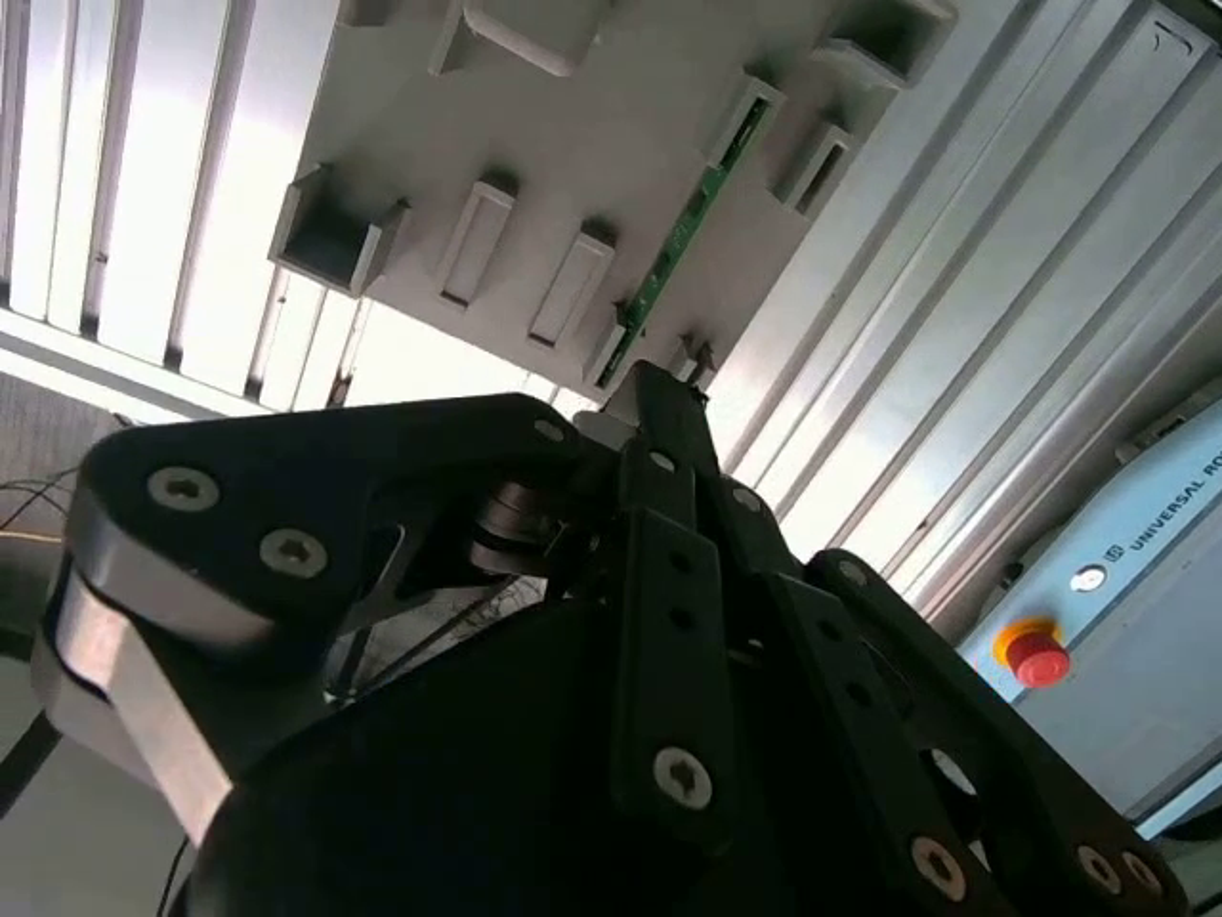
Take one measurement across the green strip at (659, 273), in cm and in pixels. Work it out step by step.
Physical size ≈ 13.4 cm
Edges: (596, 382), (760, 100)
Apparent size = sqrt((760 - 596)^2 + (382 - 100)^2) = 326 px
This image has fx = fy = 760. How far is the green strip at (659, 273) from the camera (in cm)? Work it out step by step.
Distance = focal length * physical size / apparent size = 760 * 13.4 / 326 = 31.2 cm
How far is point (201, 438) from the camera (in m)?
0.08
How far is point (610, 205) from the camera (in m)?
0.32
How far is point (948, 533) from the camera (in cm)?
41.9
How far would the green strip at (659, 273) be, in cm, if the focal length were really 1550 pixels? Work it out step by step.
Distance = focal length * physical size / apparent size = 1550 * 13.4 / 326 = 63.7 cm
